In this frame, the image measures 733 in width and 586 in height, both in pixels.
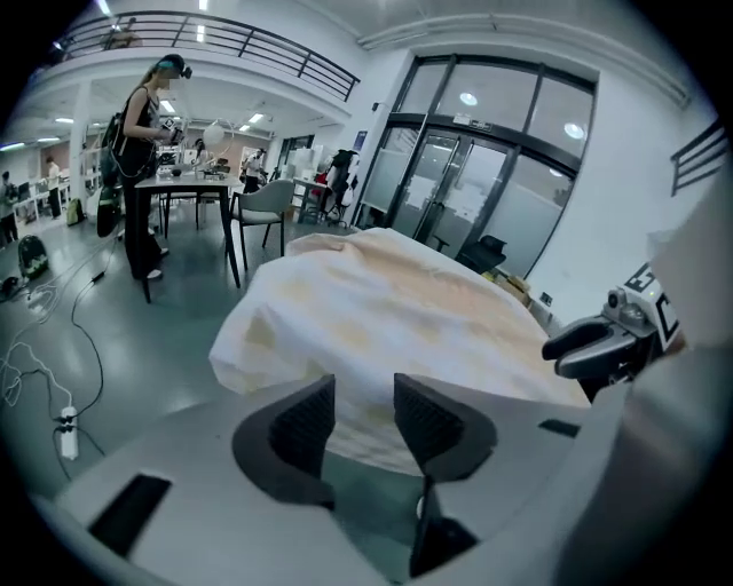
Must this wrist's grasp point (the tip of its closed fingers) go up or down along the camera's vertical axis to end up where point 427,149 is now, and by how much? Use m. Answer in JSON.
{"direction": "up", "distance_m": 2.591}

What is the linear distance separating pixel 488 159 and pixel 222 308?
3.71 metres

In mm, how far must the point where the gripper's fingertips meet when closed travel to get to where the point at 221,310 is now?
1278

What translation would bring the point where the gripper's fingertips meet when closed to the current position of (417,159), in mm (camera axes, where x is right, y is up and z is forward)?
(947, 2469, 2631)

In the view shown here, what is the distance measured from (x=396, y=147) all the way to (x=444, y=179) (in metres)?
1.38

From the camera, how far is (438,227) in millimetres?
2788

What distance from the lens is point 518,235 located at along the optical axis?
1.97 m

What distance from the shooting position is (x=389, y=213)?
3.29 m

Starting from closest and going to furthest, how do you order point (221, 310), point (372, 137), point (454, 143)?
point (221, 310), point (454, 143), point (372, 137)

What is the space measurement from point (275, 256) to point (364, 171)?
9.628 feet

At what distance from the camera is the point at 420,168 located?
8.993 feet

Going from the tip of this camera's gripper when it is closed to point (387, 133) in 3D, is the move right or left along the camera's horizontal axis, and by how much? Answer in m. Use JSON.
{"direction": "right", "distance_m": 0.455}

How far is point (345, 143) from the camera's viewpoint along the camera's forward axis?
337.2 centimetres

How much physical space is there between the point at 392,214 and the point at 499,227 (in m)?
1.96

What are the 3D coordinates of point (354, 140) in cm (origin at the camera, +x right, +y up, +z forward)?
(-27.3, 335.0, 320.2)

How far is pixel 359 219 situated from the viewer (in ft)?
13.08

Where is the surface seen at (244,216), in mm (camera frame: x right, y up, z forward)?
(-1008, 590, 1198)

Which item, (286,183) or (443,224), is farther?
(443,224)

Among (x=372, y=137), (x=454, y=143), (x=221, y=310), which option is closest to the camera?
(x=221, y=310)

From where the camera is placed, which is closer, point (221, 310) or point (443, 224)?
point (221, 310)

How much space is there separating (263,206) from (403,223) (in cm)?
261.0

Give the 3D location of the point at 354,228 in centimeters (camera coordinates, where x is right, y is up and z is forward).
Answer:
(-28.5, 141.0, 394.4)

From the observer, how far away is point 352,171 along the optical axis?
120.44 inches

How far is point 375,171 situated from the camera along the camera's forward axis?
11.208 feet

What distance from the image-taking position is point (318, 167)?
12.149 feet

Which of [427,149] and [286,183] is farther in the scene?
[427,149]

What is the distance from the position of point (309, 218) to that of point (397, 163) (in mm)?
2119
